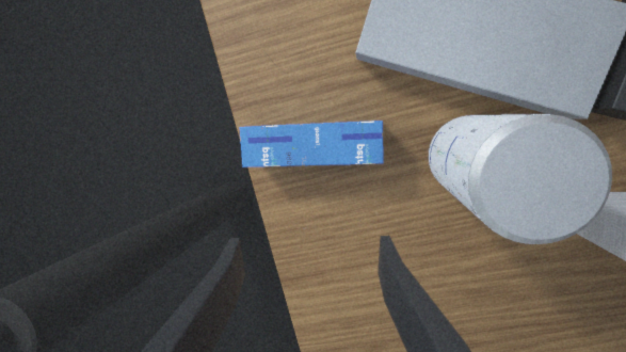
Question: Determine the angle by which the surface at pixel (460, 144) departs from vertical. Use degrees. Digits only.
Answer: 0

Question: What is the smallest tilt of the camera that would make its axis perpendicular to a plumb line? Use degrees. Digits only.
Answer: 76

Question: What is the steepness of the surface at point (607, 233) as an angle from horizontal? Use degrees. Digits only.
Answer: 90

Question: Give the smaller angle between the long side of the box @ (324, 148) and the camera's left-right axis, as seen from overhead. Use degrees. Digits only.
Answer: 3

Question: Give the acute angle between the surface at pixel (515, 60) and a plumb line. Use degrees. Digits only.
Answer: 90

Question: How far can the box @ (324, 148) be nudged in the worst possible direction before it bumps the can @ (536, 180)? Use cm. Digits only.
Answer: 3.9

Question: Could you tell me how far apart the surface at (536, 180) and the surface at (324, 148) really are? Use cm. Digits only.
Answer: 14.1

